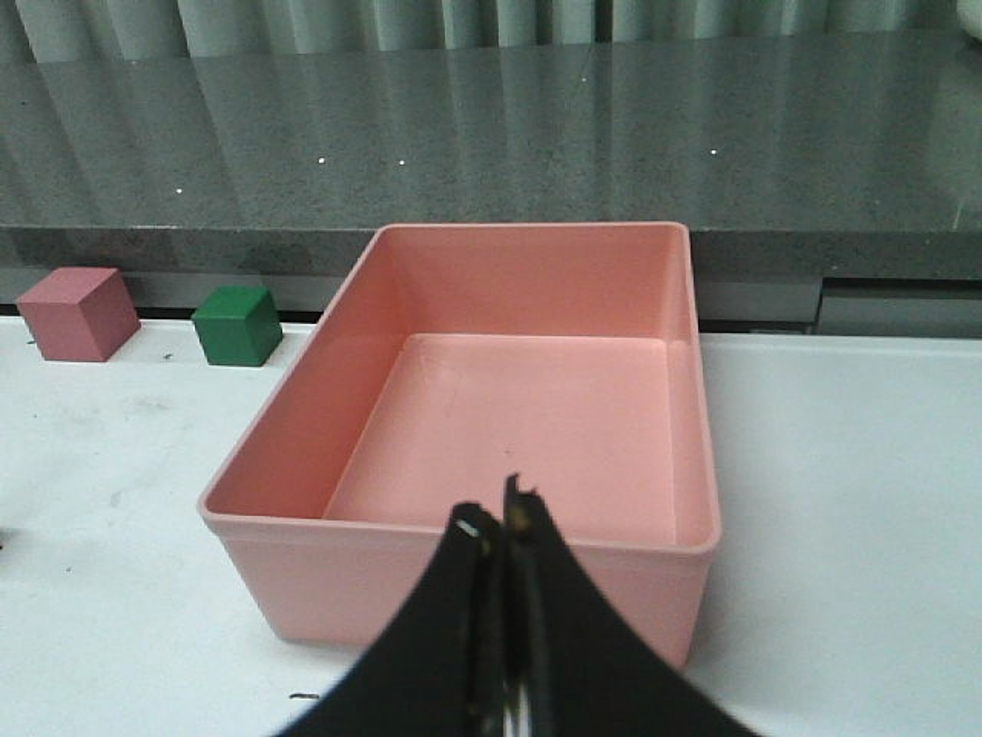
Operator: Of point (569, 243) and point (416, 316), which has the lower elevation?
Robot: point (416, 316)
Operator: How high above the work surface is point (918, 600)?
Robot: ~0 mm
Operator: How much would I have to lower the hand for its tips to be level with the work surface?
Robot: ~261 mm
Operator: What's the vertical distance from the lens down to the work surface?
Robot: ~353 mm
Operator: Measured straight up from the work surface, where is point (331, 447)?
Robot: ~31 mm
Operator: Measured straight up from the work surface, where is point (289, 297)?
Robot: ~28 mm
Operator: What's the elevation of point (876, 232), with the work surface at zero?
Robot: ~92 mm
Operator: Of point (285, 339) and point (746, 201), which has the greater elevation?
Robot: point (746, 201)
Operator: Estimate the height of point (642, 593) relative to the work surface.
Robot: ~74 mm
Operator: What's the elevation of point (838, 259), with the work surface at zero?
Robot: ~71 mm
